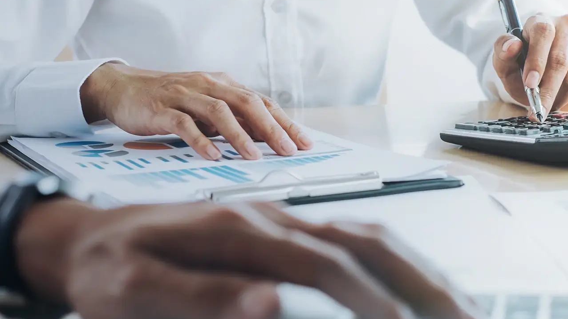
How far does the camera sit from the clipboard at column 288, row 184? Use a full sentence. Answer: In camera coordinates, the clipboard at column 288, row 184 has a depth of 27.1 inches.
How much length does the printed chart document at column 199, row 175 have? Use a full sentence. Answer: Physically, the printed chart document at column 199, row 175 is about 10.8 inches in length.
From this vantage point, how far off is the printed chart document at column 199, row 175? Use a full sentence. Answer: Measured from the camera, the printed chart document at column 199, row 175 is 28.3 inches away.
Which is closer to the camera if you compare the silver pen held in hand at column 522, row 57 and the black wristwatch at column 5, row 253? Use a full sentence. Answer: Comparing the silver pen held in hand at column 522, row 57 with the black wristwatch at column 5, row 253, the nearer to the camera is the black wristwatch.
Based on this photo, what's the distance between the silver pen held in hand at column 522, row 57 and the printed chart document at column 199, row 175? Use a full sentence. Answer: The straight-line distance between the silver pen held in hand at column 522, row 57 and the printed chart document at column 199, row 175 is 13.6 inches.
